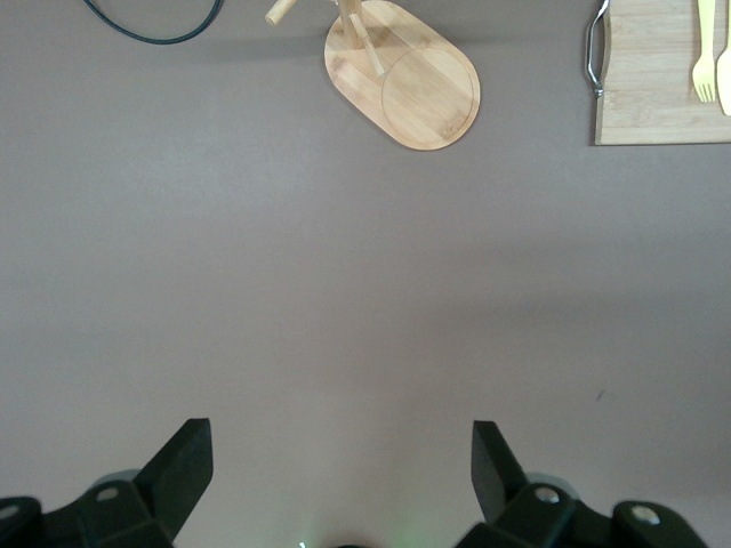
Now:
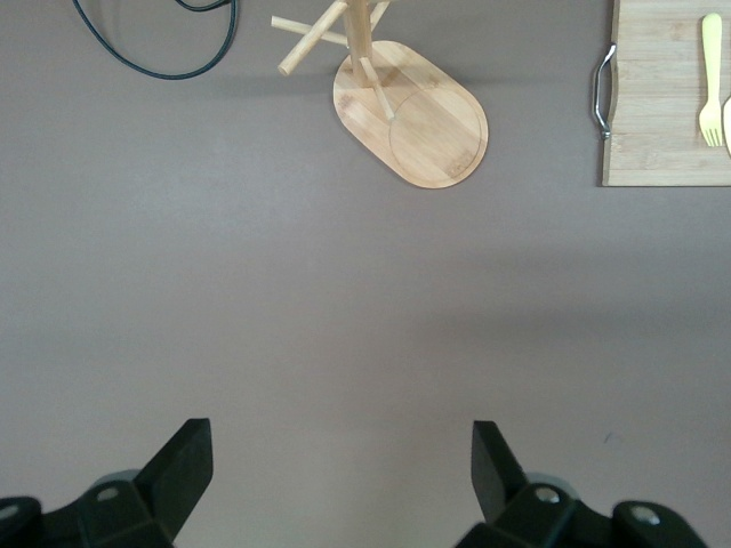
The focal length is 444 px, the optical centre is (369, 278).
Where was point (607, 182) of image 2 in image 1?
[599, 140]
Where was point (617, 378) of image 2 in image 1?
[609, 336]
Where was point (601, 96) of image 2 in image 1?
[594, 53]
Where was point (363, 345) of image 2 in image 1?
[360, 308]
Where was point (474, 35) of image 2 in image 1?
out of view
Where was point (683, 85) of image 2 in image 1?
[676, 39]
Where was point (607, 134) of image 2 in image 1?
[599, 91]
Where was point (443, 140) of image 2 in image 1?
[436, 101]
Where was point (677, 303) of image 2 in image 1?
[669, 261]
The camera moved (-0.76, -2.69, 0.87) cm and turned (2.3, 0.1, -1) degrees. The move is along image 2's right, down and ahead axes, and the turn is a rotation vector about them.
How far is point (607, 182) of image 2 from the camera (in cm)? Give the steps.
In image 1: (599, 140)
Lens distortion: small
Corrected for the turn = (599, 140) rotated by (-2.3, -0.1, 1) degrees = (598, 163)
Disparity in y = 163 - 182 = -19 px
Pixels from centre = 163 - 278 = -115 px
Depth = (focal length * move down - pixels from centre * move ahead) / disparity = (444 * (-2.69) - (-115) * 0.87) / (-19) = (-1194.36 - (-100.05)) / (-19) = -1094.31 / (-19) = 57.6 cm
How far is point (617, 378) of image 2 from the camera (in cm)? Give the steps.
In image 1: (609, 336)
Lens distortion: small
Corrected for the turn = (609, 336) rotated by (-2.3, -0.1, 1) degrees = (608, 358)
Disparity in y = 358 - 378 = -20 px
Pixels from centre = 358 - 278 = 80 px
Depth = (focal length * move down - pixels from centre * move ahead) / disparity = (444 * (-2.69) - 80 * 0.87) / (-20) = (-1194.36 - 69.6) / (-20) = -1263.96 / (-20) = 63.2 cm
